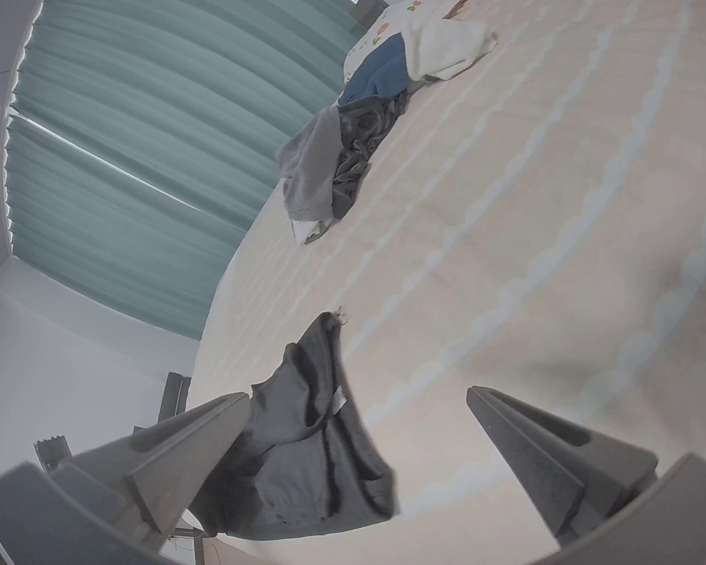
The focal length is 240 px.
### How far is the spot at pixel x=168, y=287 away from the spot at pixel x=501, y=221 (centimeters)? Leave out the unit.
256.4

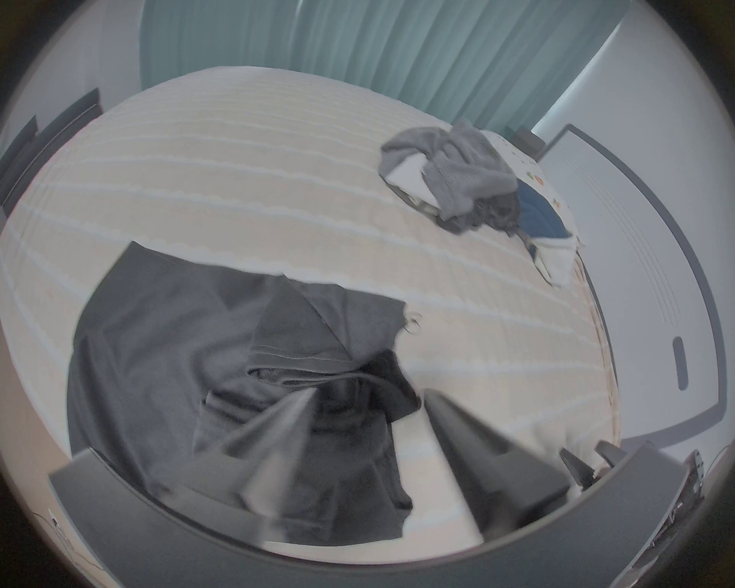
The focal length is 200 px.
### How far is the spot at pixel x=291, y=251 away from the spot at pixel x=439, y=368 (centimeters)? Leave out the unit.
19.2

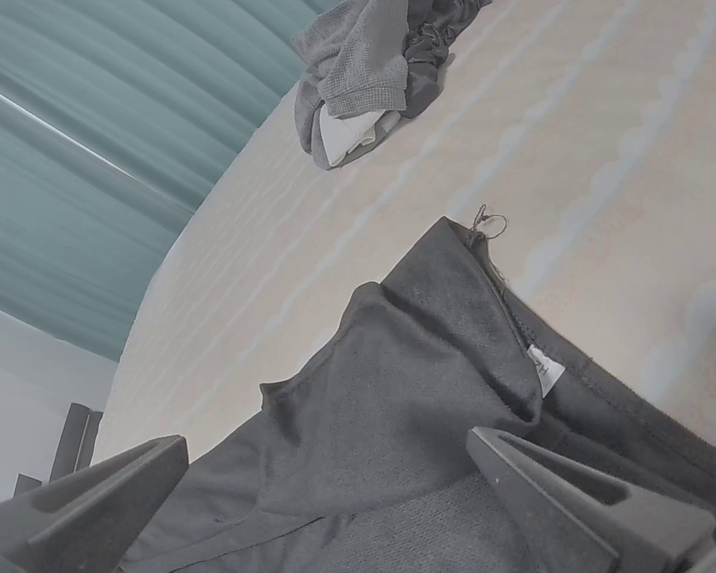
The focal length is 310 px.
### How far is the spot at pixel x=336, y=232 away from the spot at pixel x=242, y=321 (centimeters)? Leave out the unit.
16.2

